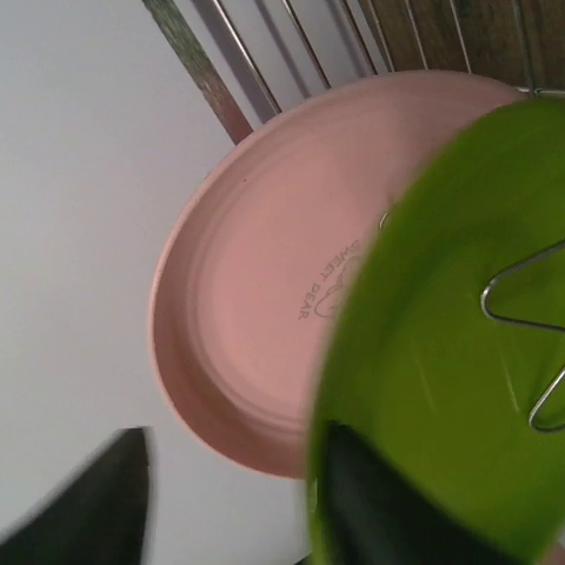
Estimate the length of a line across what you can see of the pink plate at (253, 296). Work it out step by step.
Actual span ≈ 16.5 cm
Edge pixels: (193, 430), (399, 73)
Span in pixels = sqrt((399 - 193)^2 + (430 - 73)^2) = 412 px
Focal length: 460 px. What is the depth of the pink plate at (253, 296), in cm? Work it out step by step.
Distance from the camera = focal length * actual span / span in pixels = 460 * 16.5 / 412 = 18.4 cm
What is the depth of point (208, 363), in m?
0.217
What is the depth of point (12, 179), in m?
0.274
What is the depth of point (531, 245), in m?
0.122
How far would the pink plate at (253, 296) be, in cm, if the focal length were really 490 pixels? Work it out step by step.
Distance from the camera = focal length * actual span / span in pixels = 490 * 16.5 / 412 = 19.6 cm
